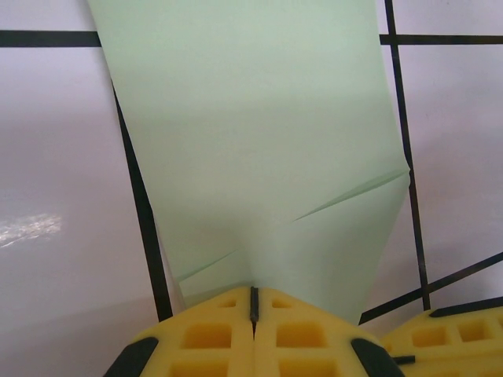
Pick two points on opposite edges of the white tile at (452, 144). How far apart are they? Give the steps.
Physical size ~ 9.6 cm
Edges: (451, 45), (455, 270)
Apparent size = sqrt((455 - 451)**2 + (270 - 45)**2) = 225 px
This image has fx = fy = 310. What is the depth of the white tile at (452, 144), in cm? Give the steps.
Depth = focal length * physical size / apparent size = 310 * 9.6 / 225 = 13.2 cm
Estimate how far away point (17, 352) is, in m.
0.073
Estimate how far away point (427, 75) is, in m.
0.125
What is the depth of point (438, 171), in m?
0.128
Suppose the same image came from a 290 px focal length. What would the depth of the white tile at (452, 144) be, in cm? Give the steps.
Depth = focal length * physical size / apparent size = 290 * 9.6 / 225 = 12.4 cm
